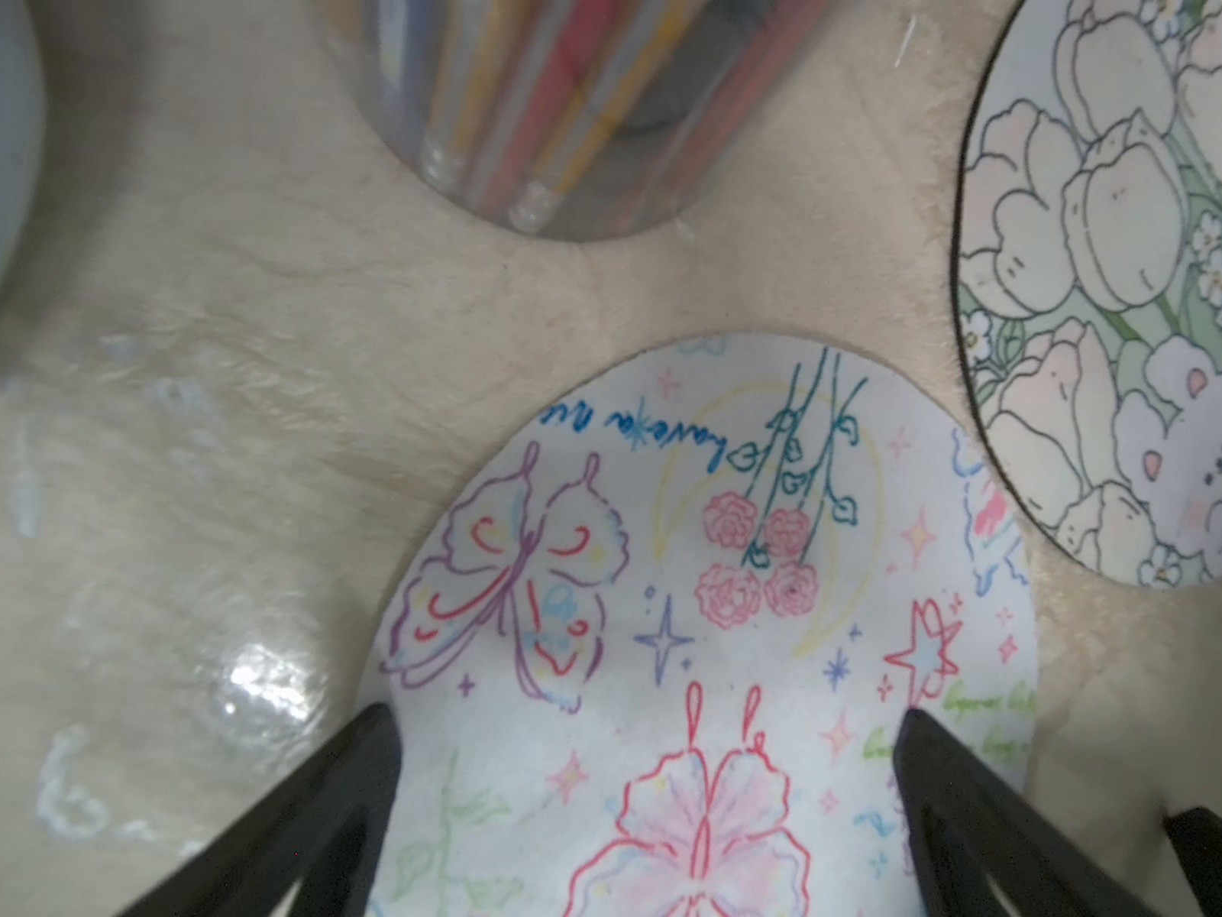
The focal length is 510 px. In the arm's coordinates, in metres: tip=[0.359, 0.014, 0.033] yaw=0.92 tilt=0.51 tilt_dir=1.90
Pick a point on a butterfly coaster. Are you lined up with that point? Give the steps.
Butterfly coaster: pixel (704, 620)
Spot straight below the gripper: (641, 698)
Offset right in the picture ≈ 0.013 m
Offset up in the picture ≈ 0.014 m
Picture right, in the arm's axes = (cos(yaw), sin(yaw)) = (cos(0.92), sin(0.92)) = (0.606, 0.796)
Picture up, in the arm's axes = (-sin(yaw), cos(yaw)) = (-0.796, 0.606)
Move = offset right × picture right + offset up × picture up = 0.013 × (0.606, 0.796) + 0.014 × (-0.796, 0.606) = (-0.003, 0.019) m
Target = tip + move = (0.359, 0.014) + (-0.003, 0.019) = (0.356, 0.033) m
Distance to move = √((-0.003)² + 0.019²) = 0.019 m
Lined up (within 0.02 m)? 0.019 < 0.02, so yes
